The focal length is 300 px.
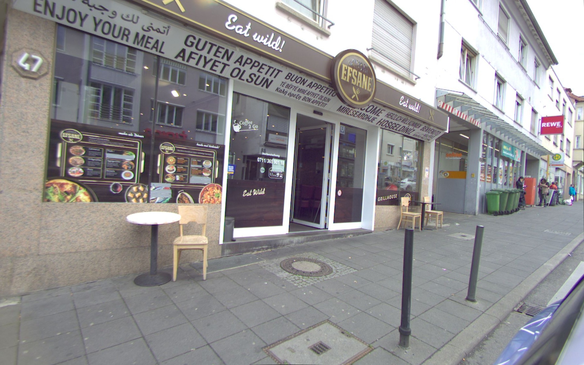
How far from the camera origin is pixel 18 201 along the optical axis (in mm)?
3072

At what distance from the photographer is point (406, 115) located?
23.8 ft

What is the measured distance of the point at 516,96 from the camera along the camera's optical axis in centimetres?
1487

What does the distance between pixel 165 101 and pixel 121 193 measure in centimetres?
365

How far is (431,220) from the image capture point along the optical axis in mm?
9252

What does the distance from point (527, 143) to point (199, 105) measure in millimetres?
17752

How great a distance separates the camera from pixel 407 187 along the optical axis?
926 cm

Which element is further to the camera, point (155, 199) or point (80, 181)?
point (155, 199)

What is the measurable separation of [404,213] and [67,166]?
715cm

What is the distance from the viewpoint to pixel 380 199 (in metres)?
7.47

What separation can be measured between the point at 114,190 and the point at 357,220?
5342 millimetres

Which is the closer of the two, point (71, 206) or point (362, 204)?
point (71, 206)

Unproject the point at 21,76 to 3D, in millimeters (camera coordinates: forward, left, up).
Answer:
(3037, 2681, 994)

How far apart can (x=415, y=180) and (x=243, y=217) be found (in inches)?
239

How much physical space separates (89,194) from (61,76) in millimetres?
1452

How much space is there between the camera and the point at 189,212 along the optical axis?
407 cm

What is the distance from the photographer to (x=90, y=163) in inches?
137

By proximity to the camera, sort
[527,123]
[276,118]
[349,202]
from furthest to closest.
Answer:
1. [527,123]
2. [276,118]
3. [349,202]

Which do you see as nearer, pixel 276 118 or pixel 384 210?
pixel 384 210

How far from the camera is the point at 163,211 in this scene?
13.1ft

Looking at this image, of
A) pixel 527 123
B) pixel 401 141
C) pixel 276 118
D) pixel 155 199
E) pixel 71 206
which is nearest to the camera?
pixel 71 206

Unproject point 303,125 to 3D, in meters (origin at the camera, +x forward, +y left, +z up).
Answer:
(8.92, -0.46, 1.51)

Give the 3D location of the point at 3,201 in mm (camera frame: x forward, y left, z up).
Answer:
(2998, 2822, -218)
